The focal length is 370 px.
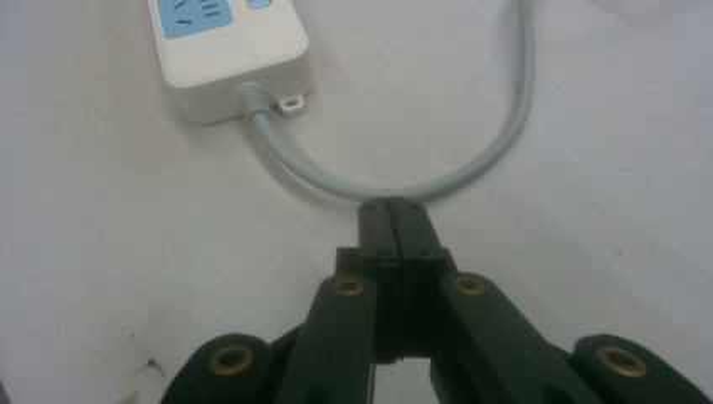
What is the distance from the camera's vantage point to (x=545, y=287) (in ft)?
0.511

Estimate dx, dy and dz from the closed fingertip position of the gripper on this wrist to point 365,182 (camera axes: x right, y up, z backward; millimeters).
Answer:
(-4, 16, -64)

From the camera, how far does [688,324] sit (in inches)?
5.89

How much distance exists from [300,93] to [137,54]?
105mm

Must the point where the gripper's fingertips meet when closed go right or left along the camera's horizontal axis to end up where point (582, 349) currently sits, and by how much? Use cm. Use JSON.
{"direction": "right", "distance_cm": 2.6}

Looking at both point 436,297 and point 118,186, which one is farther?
point 118,186

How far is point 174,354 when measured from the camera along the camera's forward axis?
0.143 metres

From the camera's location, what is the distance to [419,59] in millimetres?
213

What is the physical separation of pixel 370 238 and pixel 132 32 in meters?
0.221

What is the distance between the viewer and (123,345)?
0.472 ft

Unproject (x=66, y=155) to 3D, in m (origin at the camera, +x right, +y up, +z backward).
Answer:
(-0.145, 0.023, -0.182)

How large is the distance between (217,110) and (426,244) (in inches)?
5.50

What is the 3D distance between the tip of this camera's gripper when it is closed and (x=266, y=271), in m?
0.069

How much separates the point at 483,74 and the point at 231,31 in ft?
0.452

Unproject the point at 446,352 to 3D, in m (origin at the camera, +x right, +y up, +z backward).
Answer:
(0.017, -0.028, -0.069)

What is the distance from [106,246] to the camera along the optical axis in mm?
161

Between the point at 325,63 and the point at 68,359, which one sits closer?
the point at 68,359

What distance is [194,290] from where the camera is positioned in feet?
0.504

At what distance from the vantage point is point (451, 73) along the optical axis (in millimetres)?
208

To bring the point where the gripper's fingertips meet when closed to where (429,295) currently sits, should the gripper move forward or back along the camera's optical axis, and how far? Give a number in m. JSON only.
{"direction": "back", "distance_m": 0.033}

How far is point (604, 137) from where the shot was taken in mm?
190

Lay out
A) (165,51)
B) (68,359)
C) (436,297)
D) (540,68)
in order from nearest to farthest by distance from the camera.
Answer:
(436,297) < (68,359) < (165,51) < (540,68)

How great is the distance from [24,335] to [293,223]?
11.5cm

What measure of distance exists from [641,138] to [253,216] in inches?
7.94

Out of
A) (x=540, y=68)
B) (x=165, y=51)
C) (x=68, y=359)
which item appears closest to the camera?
(x=68, y=359)

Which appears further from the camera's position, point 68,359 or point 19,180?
point 19,180

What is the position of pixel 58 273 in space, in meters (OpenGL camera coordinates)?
(-0.128, -0.031, -0.156)
